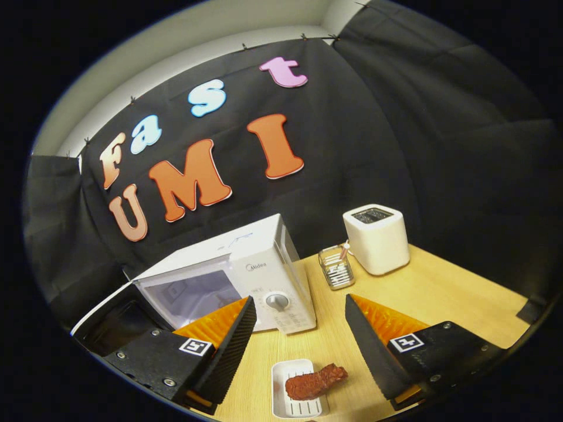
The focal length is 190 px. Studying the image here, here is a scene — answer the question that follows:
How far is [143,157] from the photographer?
0.748 m

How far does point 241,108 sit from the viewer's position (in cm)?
71.7

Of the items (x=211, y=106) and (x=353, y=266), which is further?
(x=211, y=106)

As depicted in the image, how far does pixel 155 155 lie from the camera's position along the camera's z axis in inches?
29.41

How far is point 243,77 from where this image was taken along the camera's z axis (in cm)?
69.1

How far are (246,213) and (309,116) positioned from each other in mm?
561

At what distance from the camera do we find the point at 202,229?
2.650 feet

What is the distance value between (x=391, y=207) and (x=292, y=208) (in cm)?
48.4

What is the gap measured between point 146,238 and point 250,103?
933mm

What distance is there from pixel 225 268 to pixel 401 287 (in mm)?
409

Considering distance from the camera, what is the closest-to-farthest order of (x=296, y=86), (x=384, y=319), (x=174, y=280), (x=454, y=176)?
(x=384, y=319) < (x=174, y=280) < (x=454, y=176) < (x=296, y=86)

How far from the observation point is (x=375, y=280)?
43.5cm

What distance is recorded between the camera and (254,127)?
2.395 ft

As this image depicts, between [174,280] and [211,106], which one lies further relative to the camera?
[211,106]

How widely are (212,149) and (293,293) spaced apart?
0.722 metres

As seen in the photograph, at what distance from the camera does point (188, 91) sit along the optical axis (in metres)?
0.692

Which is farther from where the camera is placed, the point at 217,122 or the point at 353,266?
the point at 217,122

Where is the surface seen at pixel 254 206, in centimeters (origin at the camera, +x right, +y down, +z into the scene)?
(-11.6, -2.1, 78.8)

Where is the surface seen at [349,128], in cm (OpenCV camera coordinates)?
(30.2, -43.5, 74.2)

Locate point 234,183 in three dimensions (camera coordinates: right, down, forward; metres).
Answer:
(-0.198, -0.134, 0.770)

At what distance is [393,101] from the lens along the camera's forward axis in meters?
0.646

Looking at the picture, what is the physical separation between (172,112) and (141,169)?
0.360m

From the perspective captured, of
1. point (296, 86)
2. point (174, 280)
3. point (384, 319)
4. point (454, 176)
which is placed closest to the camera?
point (384, 319)
